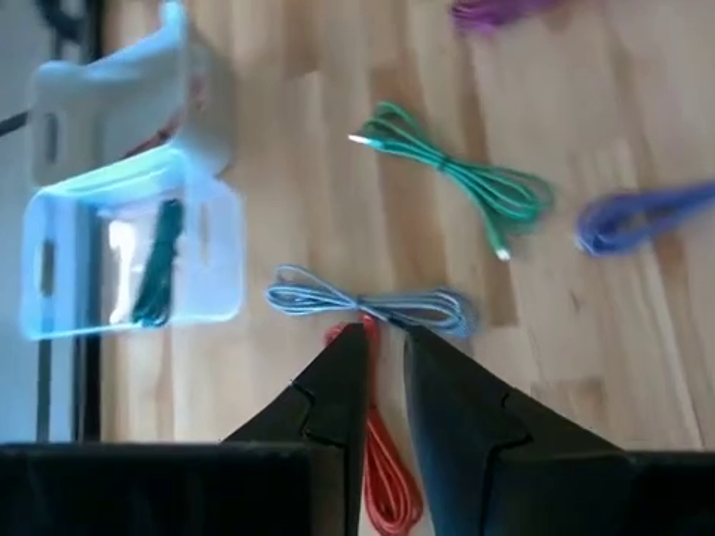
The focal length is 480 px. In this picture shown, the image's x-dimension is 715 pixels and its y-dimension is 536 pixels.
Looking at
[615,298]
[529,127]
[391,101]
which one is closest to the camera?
[615,298]

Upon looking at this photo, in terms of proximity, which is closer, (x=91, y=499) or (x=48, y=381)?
(x=91, y=499)

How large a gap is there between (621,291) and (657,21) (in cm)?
18.7

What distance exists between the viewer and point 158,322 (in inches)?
13.66

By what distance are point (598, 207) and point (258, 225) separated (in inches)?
10.77

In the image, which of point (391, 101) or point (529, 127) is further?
point (391, 101)

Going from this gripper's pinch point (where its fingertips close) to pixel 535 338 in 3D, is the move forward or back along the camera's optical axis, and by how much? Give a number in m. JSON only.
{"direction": "forward", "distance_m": 0.220}

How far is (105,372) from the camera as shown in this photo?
0.479m

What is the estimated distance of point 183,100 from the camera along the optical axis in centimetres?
38.7

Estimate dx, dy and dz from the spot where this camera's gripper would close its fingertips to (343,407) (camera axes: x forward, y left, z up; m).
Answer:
(-0.041, 0.009, 0.000)

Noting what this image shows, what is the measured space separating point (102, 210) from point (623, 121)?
480 mm

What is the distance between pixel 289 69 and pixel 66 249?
0.283 metres

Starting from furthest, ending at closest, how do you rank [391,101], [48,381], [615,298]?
1. [48,381]
2. [391,101]
3. [615,298]

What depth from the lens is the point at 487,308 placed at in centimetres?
34.5

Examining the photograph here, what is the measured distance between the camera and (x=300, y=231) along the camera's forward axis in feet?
1.370

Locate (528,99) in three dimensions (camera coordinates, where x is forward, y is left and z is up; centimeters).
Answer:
(35.9, -12.5, 12.5)

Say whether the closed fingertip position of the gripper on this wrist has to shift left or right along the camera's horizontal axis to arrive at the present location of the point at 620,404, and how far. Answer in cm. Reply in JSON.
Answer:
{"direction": "right", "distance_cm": 15.7}

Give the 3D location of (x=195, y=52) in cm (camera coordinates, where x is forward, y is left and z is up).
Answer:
(41.4, 14.0, 18.7)

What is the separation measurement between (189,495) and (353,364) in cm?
5.1

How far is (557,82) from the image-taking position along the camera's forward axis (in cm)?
35.3

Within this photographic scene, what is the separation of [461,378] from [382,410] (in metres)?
0.298

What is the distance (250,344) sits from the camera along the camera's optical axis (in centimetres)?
41.8

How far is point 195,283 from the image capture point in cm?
39.1

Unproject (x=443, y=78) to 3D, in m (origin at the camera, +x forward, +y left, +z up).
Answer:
(0.390, -0.068, 0.152)

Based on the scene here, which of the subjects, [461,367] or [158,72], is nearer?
[461,367]

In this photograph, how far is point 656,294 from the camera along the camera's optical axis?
1.004ft

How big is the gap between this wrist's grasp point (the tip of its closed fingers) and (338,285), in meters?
0.286
